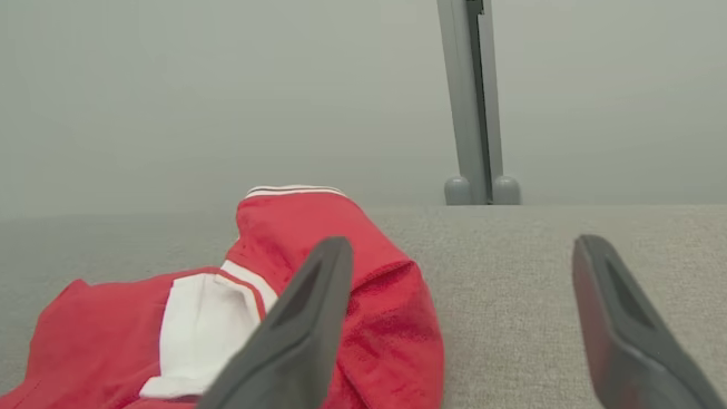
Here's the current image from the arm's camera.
Question: I'm trying to figure out how much farther back the spot at pixel x=170, y=22 is than the spot at pixel x=721, y=25. Any idea (centimetres)?
Answer: About 25.0 cm

Question: The spot at pixel x=516, y=169 and the spot at pixel x=508, y=351: which is further from the camera?
Answer: The spot at pixel x=516, y=169

Question: Does the gap between the lens and the spot at pixel x=667, y=298 exceed 40 cm?
Answer: No

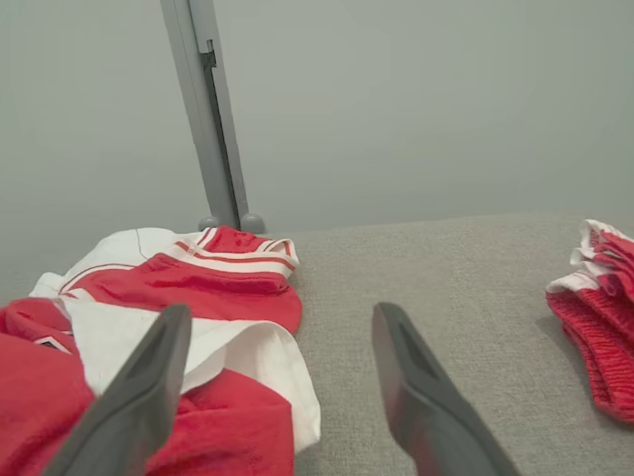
Question: I'm trying to figure out how much farther back the spot at pixel x=558, y=340 is than the spot at pixel x=333, y=403. Any idea (centimetres)?
Answer: About 3.7 cm

Question: The spot at pixel x=196, y=359 and the spot at pixel x=431, y=319: which is further from the camera?
Answer: The spot at pixel x=431, y=319

Question: Does the gap between the lens and the spot at pixel x=403, y=365 exceed 4.2 cm?
Answer: Yes

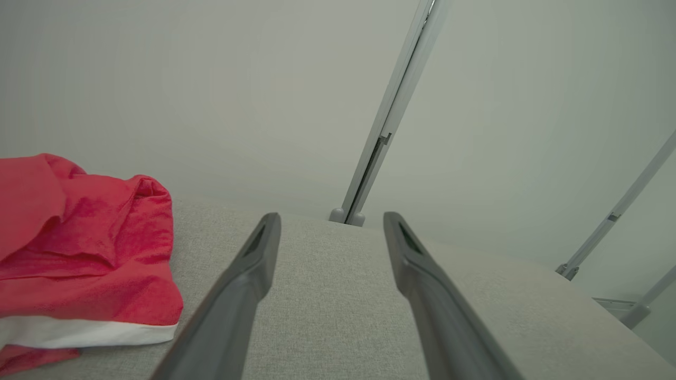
Question: The spot at pixel x=592, y=252 and the spot at pixel x=432, y=344: which is further from the camera?
Answer: The spot at pixel x=592, y=252

Question: Does the gap between the lens and the spot at pixel x=393, y=136 exceed 30 cm?
Answer: Yes

